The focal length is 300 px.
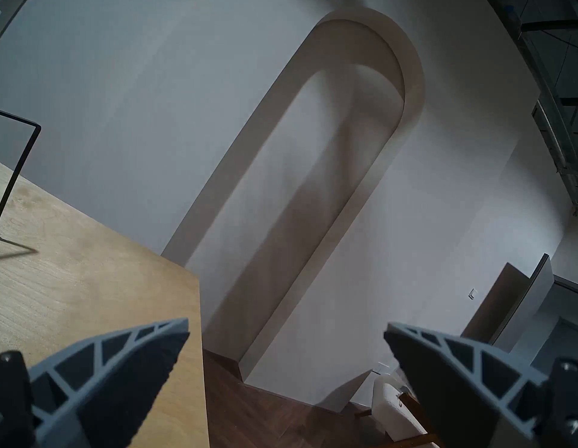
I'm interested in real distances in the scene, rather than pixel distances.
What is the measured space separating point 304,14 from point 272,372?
77.00 inches

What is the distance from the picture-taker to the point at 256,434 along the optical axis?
1.289 metres

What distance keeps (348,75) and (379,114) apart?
0.993 feet

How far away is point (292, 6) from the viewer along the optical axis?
1.307 meters

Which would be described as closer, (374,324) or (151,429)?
(151,429)

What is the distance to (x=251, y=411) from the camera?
144.0 cm

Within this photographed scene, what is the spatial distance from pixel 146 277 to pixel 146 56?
1.327 meters

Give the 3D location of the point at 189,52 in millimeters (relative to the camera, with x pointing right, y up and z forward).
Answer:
(-432, 747, 1218)

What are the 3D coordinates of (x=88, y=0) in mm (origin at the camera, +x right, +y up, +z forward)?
(-955, 1086, 1162)

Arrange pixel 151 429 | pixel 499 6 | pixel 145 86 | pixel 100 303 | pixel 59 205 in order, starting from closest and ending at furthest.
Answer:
pixel 151 429 < pixel 100 303 < pixel 59 205 < pixel 145 86 < pixel 499 6

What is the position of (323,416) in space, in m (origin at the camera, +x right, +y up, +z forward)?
(0.231, -1.278, 1.805)

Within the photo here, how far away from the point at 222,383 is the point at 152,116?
1.402 meters

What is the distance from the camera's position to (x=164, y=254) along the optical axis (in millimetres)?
1550

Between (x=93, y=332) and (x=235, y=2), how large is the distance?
1.462 meters

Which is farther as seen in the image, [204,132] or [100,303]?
[204,132]

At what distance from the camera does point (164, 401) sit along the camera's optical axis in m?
0.248

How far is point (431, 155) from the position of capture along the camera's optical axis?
174.1cm

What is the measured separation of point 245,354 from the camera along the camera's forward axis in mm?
1803

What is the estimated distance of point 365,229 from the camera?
1.699 meters

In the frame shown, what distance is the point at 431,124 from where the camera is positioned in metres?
1.697

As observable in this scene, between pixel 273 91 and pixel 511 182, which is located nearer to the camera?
pixel 273 91

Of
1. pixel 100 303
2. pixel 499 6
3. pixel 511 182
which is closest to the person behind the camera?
pixel 100 303

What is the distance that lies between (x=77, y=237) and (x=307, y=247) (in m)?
1.484
